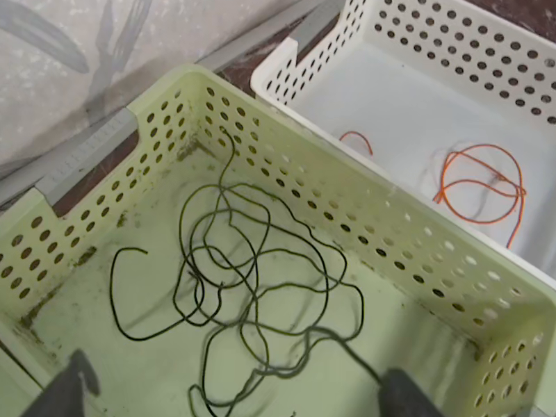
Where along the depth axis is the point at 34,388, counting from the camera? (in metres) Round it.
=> 0.23 m.
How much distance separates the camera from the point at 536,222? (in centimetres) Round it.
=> The camera is 42 cm from the point at 536,222.
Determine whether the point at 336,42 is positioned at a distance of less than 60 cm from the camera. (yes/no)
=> yes
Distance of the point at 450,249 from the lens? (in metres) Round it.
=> Roughly 0.32 m.
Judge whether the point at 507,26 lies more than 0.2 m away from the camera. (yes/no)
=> yes
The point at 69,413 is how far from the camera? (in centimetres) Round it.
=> Maybe 9 cm.
